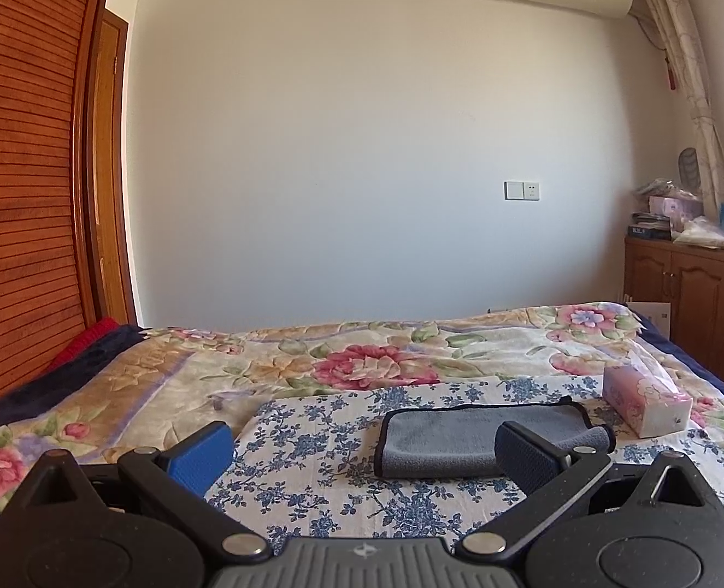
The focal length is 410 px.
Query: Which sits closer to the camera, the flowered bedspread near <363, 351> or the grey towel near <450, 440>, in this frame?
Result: The grey towel
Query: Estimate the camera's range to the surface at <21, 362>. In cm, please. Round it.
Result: 61cm
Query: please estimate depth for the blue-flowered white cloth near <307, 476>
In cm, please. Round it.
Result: 44cm
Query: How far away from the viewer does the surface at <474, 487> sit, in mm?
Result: 392mm
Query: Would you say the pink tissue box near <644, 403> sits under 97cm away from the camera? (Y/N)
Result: Y
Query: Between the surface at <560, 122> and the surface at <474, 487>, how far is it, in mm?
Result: 1831mm
